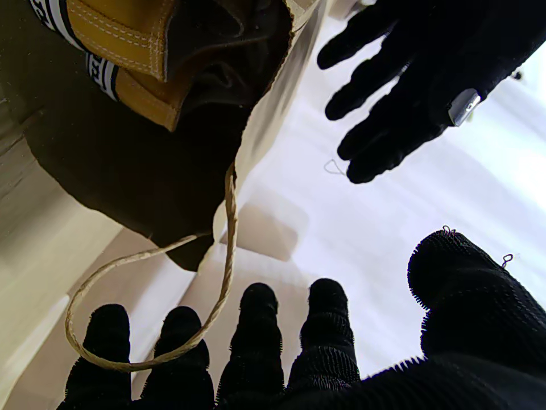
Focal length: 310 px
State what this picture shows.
Black-gloved fingers surround a pale surface next to a bag-like opening with a twisted cord handle and tan and dark items inside.
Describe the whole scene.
A dark opening with a pale rim and a twisted tan cord fills the upper left, and tan, stitched items with black-and-white bands are visible in it. Black-gloved fingers reach in from the bottom and the right, and another black hand shape with a shiny silver piece is at the upper right. The background is mostly bright white.
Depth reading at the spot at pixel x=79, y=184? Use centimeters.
~20.7 centimeters
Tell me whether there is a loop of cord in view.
Yes, a thin tan cord forms a loop at the lower left.
